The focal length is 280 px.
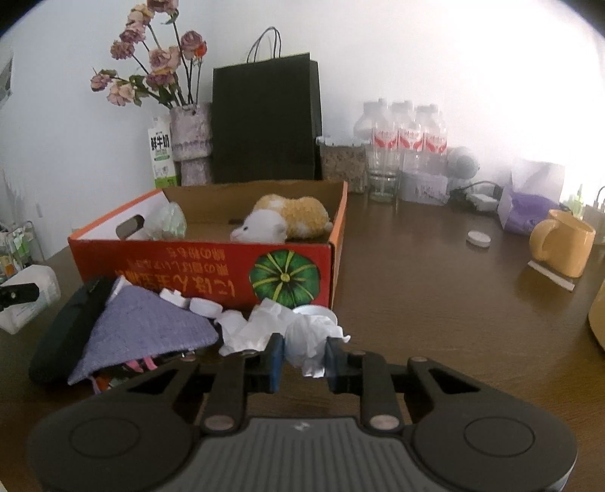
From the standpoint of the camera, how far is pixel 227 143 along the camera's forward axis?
0.615 metres

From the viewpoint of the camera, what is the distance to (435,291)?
0.279 m

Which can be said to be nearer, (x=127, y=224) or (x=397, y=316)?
(x=397, y=316)

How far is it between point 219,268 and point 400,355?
0.549 feet

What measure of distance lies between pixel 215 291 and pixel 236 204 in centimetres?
24.0

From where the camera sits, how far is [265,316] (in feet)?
0.691

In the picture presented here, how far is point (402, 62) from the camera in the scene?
0.518 metres

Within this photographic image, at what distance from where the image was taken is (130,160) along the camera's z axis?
0.815m

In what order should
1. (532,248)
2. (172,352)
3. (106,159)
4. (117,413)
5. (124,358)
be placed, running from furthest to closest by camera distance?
(106,159), (532,248), (172,352), (124,358), (117,413)

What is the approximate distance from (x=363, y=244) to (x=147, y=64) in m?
0.901

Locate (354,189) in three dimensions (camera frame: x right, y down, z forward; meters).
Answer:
(0.116, -0.192, 0.617)

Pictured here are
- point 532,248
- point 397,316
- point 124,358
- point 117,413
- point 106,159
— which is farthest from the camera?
point 106,159

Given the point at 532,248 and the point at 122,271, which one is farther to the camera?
the point at 532,248

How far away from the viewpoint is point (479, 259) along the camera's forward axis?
33.9cm

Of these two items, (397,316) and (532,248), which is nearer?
(397,316)

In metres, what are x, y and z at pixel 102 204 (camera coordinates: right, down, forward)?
(-0.849, -0.290, 0.940)

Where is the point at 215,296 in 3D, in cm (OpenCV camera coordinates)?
(-8.2, 2.2, 25.6)

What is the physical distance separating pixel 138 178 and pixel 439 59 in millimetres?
1013

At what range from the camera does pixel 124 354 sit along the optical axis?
171 mm

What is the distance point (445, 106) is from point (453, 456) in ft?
2.474

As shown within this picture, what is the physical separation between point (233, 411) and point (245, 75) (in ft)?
2.275

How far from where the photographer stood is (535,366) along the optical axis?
0.567 ft

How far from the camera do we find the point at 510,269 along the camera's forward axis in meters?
0.312
